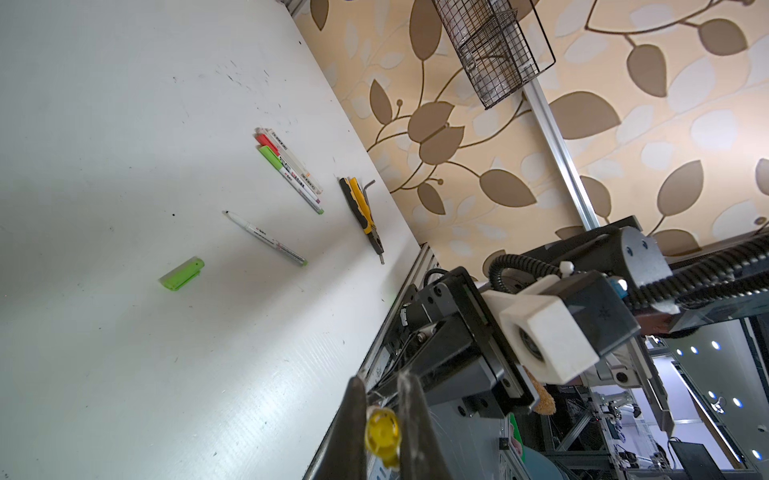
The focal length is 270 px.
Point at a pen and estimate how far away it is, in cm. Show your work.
Location: (249, 227)
Edges: (224, 212), (307, 263)
Apparent size = sqrt((307 - 224)**2 + (263 - 212)**2) = 97 px
Physical size ~ 13.3 cm
Distance from the camera = focal length * physical size / apparent size = 270 * 13.3 / 97 = 37.0 cm
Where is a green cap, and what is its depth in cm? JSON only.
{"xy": [265, 151], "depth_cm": 43.5}
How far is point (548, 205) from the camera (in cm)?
69.4
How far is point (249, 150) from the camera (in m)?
0.421
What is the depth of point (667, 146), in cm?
56.7
